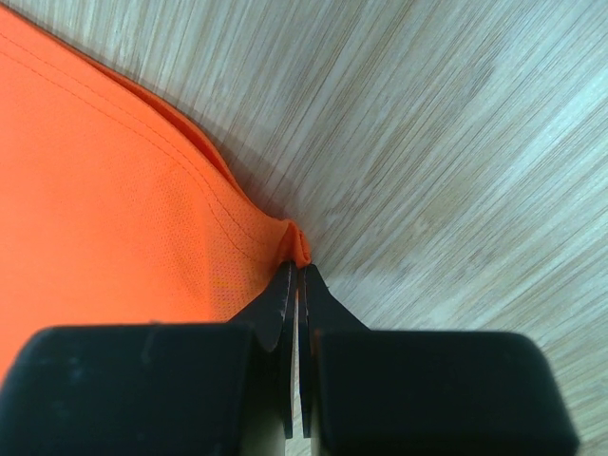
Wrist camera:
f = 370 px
Range to the spot at pixel (264, 66), in millimeters?
122 mm
Guess how far the spot at pixel (205, 313) is from the lens. (in millimeters)
173 mm
In this picture, how far from the camera is the spot at pixel (123, 103), in millimeters?
138 mm
Estimate the distance from the camera to the spot at pixel (159, 300). (in millimeters)
181 mm
